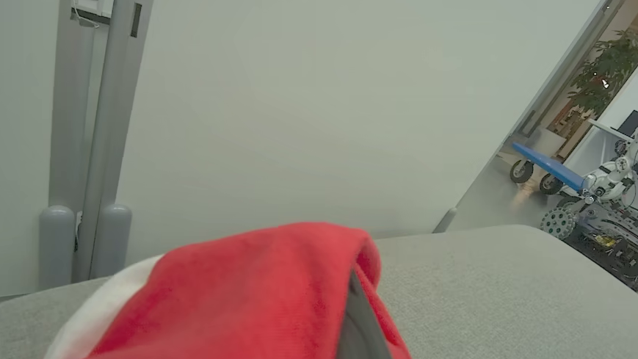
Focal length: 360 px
Relative to the camera, the surface at 544,255 sits at a depth of 613 millimetres.
The surface at 544,255 lies at a distance from the surface at 539,37 of about 436 millimetres.
Weighing the surface at 396,267 against the surface at 542,172 for camera distance, the nearer is the surface at 396,267.
The estimated distance from the surface at 578,346 to the surface at 542,172 is 2433 millimetres.
The camera is separated from the surface at 578,346 by 377 millimetres.
In the depth comparison of the surface at 530,182 and the surface at 539,37, the closer one is the surface at 539,37.
